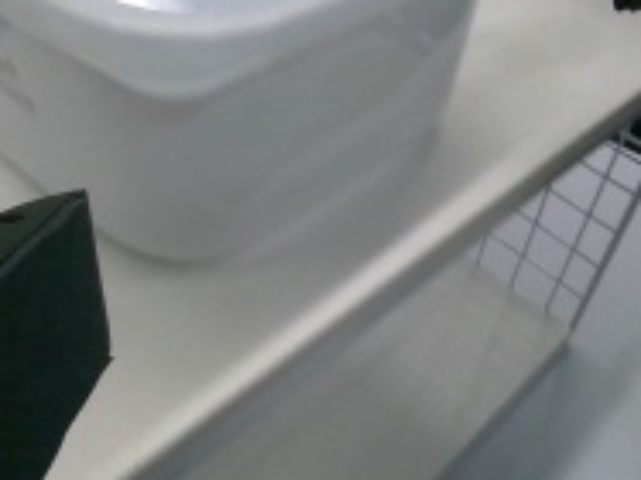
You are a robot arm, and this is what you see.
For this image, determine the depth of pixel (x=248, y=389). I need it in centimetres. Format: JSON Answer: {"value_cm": 15.5}
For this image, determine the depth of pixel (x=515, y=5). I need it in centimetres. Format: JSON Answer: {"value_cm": 29.2}
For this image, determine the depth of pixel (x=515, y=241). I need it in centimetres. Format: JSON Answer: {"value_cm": 48.4}
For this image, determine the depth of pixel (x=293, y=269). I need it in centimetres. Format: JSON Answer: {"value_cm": 17.8}
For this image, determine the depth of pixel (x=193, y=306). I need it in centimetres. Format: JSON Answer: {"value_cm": 16.7}
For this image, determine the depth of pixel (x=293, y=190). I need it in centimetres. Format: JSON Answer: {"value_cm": 18.7}
